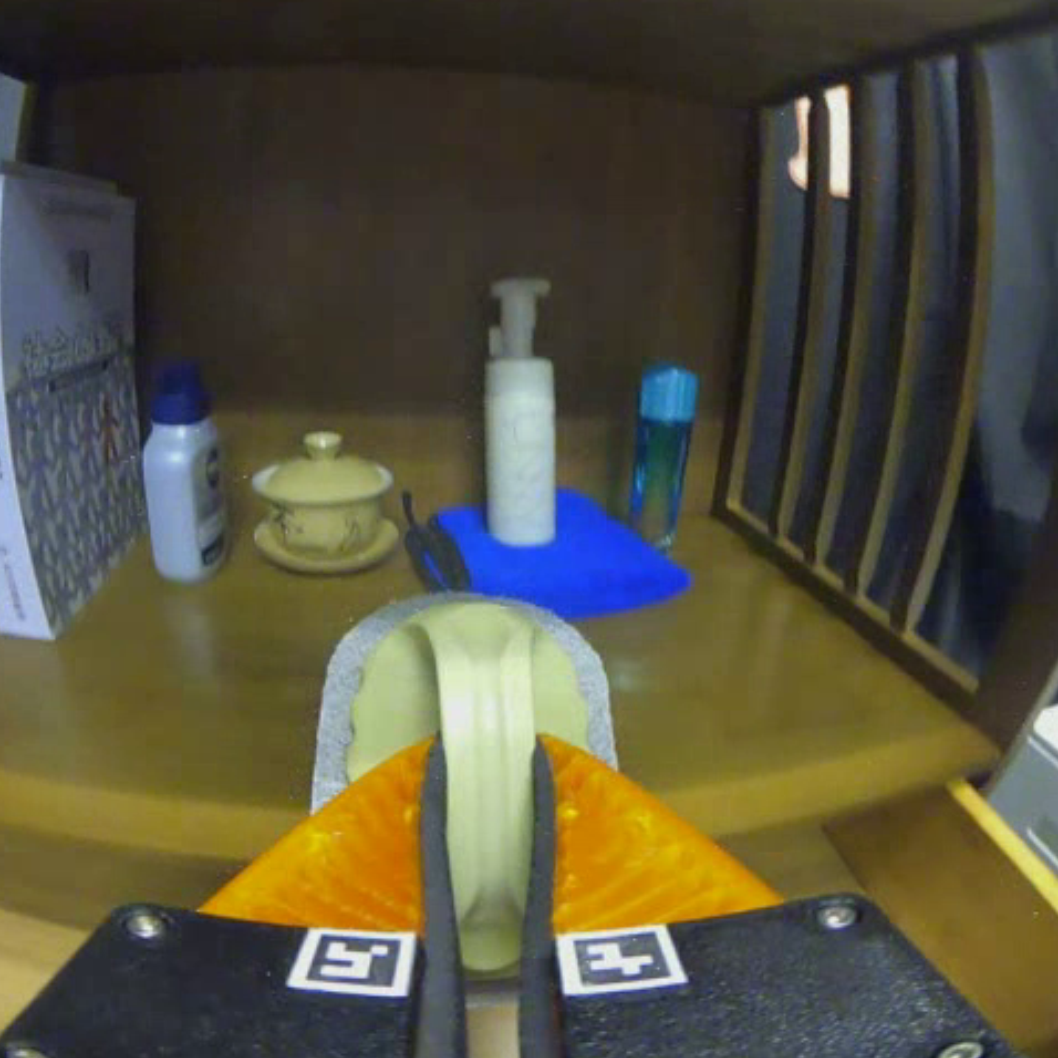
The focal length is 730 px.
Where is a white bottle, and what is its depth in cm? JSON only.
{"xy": [184, 481], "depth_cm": 36.1}
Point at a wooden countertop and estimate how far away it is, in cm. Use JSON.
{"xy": [111, 698], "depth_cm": 26.9}
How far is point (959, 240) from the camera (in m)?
0.277
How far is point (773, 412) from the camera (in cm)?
48.3
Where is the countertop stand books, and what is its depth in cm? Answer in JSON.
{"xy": [23, 388], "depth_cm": 28.3}
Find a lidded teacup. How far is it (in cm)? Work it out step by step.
Location: (324, 503)
Endpoints: (259, 510), (391, 495)
Size in pixels = √((391 - 259)² + (510 - 495)²) = 133 px
Physical size ≈ 7.5 cm
Depth = focal length · physical size / size in pixels = 730 · 7.5 / 133 = 41.2 cm
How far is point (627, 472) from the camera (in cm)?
53.5
